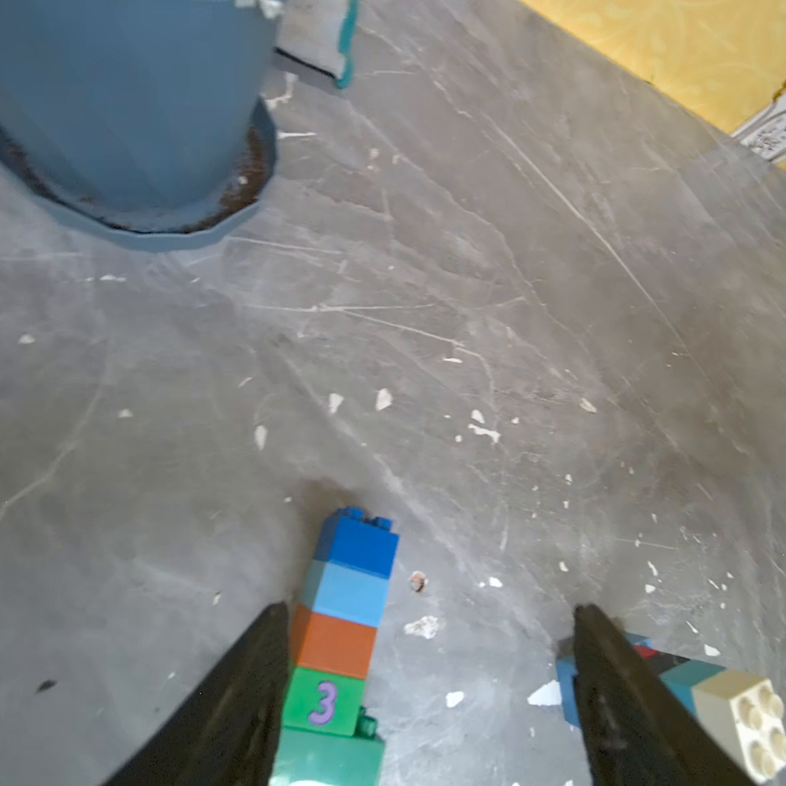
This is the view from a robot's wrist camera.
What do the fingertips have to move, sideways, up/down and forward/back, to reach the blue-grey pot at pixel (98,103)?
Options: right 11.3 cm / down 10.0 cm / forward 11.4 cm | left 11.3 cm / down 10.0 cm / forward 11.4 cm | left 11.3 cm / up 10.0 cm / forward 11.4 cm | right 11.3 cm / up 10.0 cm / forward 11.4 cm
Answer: left 11.3 cm / up 10.0 cm / forward 11.4 cm
